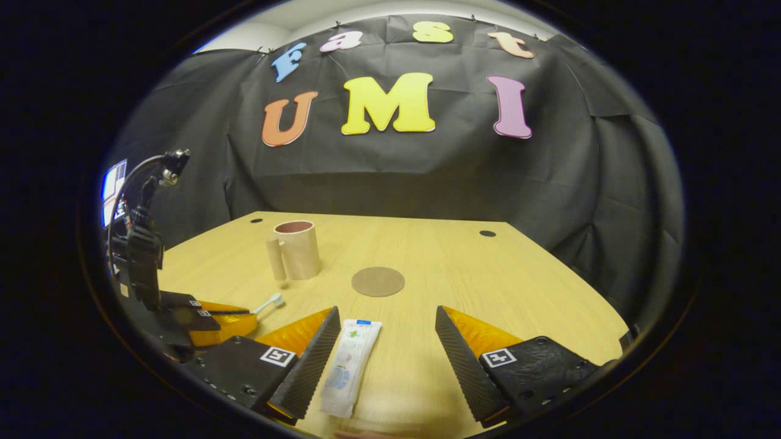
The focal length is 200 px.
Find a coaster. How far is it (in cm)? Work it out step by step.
Location: (378, 281)
Opposite edges: (351, 281), (404, 281)
Apparent span = 404 - 351 = 53 px
True span ≈ 9.5 cm
Depth = focal length × true span / apparent span = 200 × 9.5 / 53 = 35.8 cm
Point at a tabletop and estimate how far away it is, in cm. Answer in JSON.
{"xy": [488, 286], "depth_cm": 30.7}
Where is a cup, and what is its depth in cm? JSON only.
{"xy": [298, 249], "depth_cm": 30.4}
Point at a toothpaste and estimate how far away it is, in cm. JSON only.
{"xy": [351, 365], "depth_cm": 15.0}
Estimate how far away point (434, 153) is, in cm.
62.6
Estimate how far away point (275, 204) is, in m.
0.775
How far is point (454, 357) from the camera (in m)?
0.087
